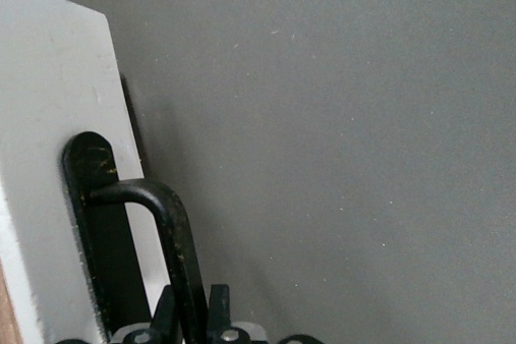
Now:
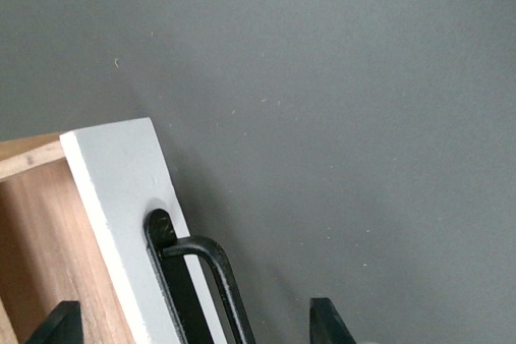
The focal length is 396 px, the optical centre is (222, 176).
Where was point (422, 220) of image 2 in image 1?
[459, 190]
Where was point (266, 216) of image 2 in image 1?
[265, 178]
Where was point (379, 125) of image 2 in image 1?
[415, 69]
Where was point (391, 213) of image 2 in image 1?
[420, 180]
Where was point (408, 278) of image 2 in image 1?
[435, 262]
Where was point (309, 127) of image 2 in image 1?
[328, 68]
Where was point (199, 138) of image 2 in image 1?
[191, 78]
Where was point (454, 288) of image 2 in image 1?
[490, 277]
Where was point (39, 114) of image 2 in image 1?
out of view
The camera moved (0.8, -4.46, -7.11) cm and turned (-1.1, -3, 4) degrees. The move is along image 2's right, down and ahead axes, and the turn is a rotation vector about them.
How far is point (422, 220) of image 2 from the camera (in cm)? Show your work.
In image 1: (459, 190)
Lens distortion: small
Without the rotation = (459, 190) rotated by (1.1, 3, -4) degrees = (488, 165)
Shift in x = 488 - 422 = 66 px
Pixels from centre = 488 - 222 = 266 px
Depth = (focal length * move right - pixels from centre * move ahead) / shift = (396 * 0.8 - 266 * (-7.11)) / 66 = (316.8 - (-1891.26)) / 66 = 2208.06 / 66 = 33.5 cm
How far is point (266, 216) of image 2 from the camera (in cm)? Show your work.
In image 1: (265, 178)
Lens distortion: small
Without the rotation = (265, 178) rotated by (1.1, 3, -4) degrees = (286, 167)
Shift in y = 167 - 216 = -49 px
Pixels from centre = 167 - 176 = -9 px
Depth = (focal length * move down - pixels from centre * move ahead) / shift = (396 * (-4.46) - (-9) * (-7.11)) / (-49) = (-1766.16 - 63.99) / (-49) = -1830.15 / (-49) = 37.4 cm
